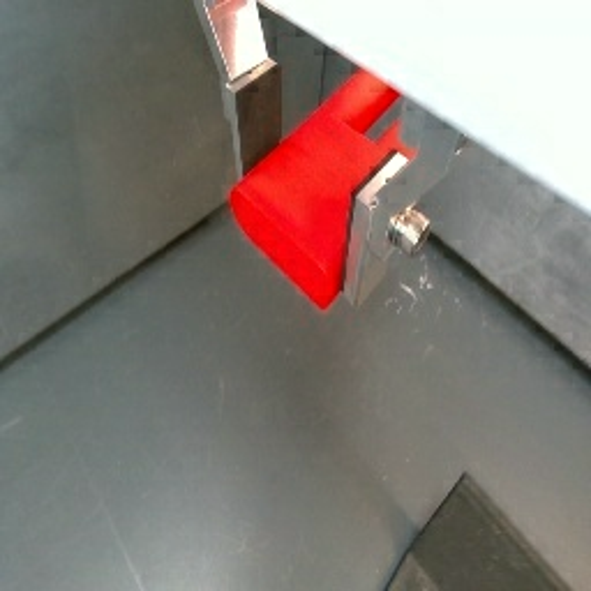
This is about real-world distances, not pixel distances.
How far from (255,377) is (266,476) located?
0.148 feet

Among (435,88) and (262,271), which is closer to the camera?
(435,88)

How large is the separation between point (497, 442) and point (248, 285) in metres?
0.171

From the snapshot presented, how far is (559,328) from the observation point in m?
0.231

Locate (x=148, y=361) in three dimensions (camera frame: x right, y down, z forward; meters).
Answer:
(-0.086, 0.030, 0.220)

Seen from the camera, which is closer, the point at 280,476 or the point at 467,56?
the point at 467,56

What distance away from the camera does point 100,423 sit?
201mm

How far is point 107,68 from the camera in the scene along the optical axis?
0.226 meters

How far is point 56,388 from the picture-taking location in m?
0.208

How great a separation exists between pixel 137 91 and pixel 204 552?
0.700 ft

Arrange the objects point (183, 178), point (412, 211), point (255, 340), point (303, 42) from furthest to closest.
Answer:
point (303, 42), point (183, 178), point (255, 340), point (412, 211)

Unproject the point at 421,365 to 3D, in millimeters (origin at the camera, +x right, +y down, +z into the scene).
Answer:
(85, 34, 230)

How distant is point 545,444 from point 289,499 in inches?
6.04

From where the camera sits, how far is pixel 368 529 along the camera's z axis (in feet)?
0.603

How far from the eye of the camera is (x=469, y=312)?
251mm

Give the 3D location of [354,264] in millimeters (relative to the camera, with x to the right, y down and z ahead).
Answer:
(21, -8, 117)

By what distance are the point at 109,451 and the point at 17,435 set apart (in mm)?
52

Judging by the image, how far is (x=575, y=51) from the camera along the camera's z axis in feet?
0.175

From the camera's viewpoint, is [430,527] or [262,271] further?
[262,271]

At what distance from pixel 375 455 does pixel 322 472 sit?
0.102 feet

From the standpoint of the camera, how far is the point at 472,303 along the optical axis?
0.255 metres

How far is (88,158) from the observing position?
22.3 centimetres

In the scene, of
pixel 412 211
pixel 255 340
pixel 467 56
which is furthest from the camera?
pixel 255 340
